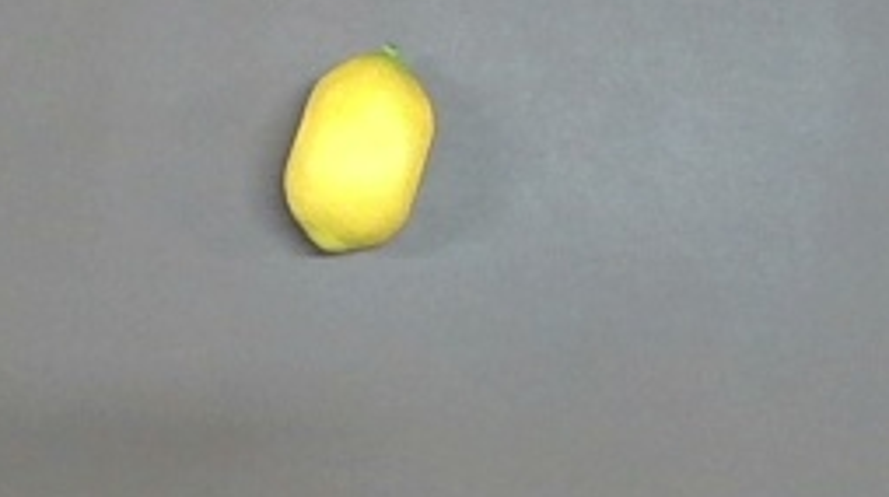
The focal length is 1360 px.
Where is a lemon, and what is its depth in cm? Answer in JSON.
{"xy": [365, 124], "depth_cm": 55.8}
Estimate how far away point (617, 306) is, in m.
0.621
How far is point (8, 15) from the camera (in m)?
0.616
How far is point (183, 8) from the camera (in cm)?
61.5
